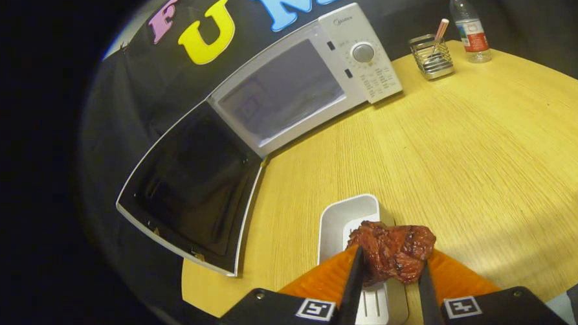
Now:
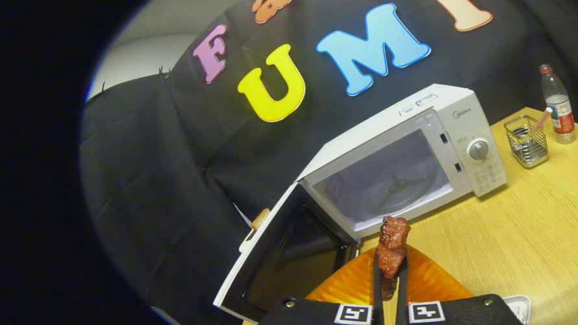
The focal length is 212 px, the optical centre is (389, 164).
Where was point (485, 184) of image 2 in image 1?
[376, 89]
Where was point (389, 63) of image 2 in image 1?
[313, 1]
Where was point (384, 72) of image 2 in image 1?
[308, 9]
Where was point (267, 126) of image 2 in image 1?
[200, 68]
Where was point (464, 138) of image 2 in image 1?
[346, 42]
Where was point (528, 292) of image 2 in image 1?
[406, 193]
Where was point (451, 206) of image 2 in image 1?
[347, 116]
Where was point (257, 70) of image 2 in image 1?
[196, 23]
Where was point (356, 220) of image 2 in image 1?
[263, 136]
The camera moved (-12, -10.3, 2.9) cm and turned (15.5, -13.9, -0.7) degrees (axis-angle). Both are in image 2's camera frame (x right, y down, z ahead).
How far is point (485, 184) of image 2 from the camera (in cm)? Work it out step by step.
Same point in image 1: (376, 89)
Lens distortion: too large to triangulate
Depth by eye ≈ 40.6 cm
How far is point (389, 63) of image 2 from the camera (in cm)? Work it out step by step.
Same point in image 1: (313, 1)
Lens distortion: too large to triangulate
Depth by eye ≈ 67.5 cm
